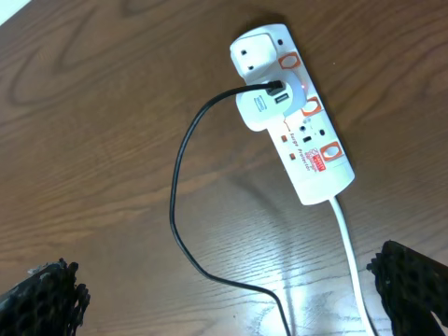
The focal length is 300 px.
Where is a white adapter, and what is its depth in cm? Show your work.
Position in the image: (287, 112)
Edges: (246, 32), (324, 200)
Size in the image = √((324 - 246)² + (200 - 32)²) = 185 px
Actual size ≈ 20.5 cm
Depth = focal length · actual size / size in the image = 300 · 20.5 / 185 = 33.2 cm
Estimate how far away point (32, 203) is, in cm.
49.6
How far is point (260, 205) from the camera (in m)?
0.385
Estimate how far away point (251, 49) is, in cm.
33.1
